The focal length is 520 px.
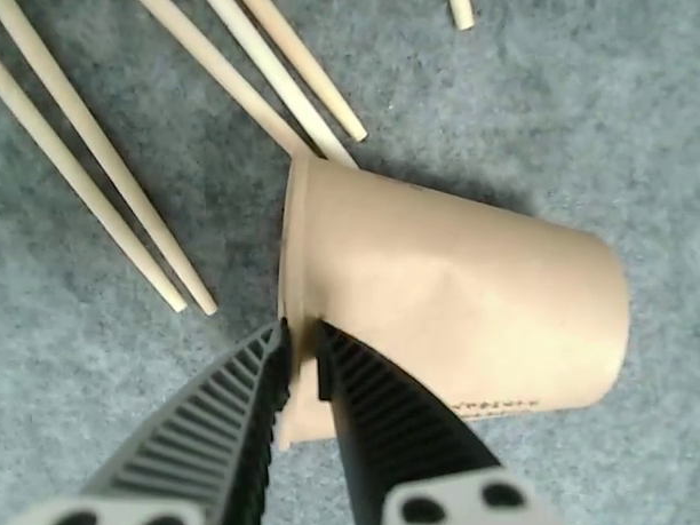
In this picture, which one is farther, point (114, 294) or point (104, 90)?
point (114, 294)

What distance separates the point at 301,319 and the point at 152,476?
0.186 feet

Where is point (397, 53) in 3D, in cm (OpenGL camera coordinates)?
(1.4, 6.0, -14.9)

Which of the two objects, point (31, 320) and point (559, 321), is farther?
point (31, 320)

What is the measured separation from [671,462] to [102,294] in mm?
234

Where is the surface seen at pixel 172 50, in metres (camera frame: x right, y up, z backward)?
(-0.049, 0.059, -0.145)

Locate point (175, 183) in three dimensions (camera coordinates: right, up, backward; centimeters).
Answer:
(-5.3, 2.4, -15.8)

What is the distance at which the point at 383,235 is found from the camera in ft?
0.439

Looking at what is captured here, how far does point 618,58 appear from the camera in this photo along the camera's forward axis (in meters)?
0.153

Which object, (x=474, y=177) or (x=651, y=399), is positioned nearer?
(x=474, y=177)

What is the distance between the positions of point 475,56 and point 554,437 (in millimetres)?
148

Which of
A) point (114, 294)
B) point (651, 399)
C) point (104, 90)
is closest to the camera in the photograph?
point (104, 90)

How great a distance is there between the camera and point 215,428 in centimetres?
9.4

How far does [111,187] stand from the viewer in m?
0.159

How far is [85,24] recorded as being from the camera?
141mm

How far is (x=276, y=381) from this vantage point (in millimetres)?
116

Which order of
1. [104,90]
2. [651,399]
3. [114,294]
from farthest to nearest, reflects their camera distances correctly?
[651,399]
[114,294]
[104,90]

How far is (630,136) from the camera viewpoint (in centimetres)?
16.2

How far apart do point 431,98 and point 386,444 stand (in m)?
0.103

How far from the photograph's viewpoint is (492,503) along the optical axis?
0.243ft

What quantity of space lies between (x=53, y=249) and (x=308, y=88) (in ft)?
0.312

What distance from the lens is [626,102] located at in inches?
6.23
